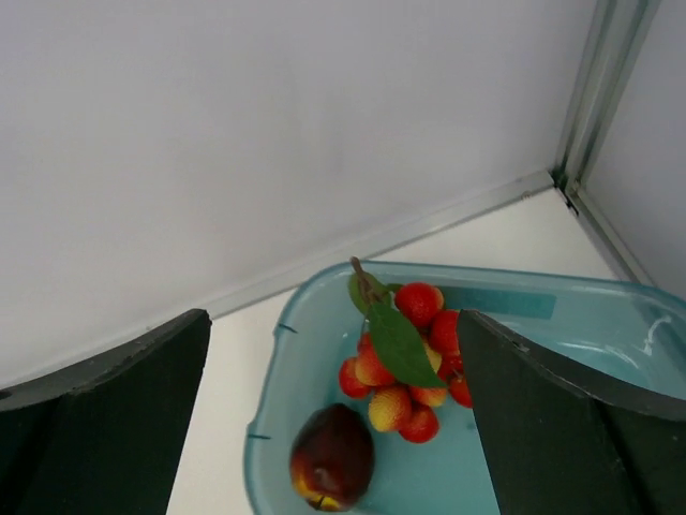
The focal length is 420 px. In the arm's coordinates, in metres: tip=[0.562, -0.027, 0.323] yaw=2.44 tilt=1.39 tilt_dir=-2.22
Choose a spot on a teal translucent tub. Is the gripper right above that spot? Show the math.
Teal translucent tub: pixel (620, 327)
Going straight down, the gripper lands at: (417, 423)
Offset right in the image ≈ 0.181 m
Offset up in the image ≈ 0.071 m
Image right, in the arm's axes = (cos(yaw), sin(yaw)) = (cos(2.44), sin(2.44)) = (-0.764, 0.645)
Image up, in the arm's axes = (-sin(yaw), cos(yaw)) = (-0.645, -0.764)
Move = offset right × image right + offset up × image up = 0.181 × (-0.764, 0.645) + 0.071 × (-0.645, -0.764) = (-0.184, 0.063) m
Target = tip + move = (0.562, -0.027) + (-0.184, 0.063) = (0.378, 0.036) m
Distance to move = √((-0.184)² + 0.063²) = 0.194 m
Lined up (within 0.02 m)? 0.194 ≥ 0.02, so no
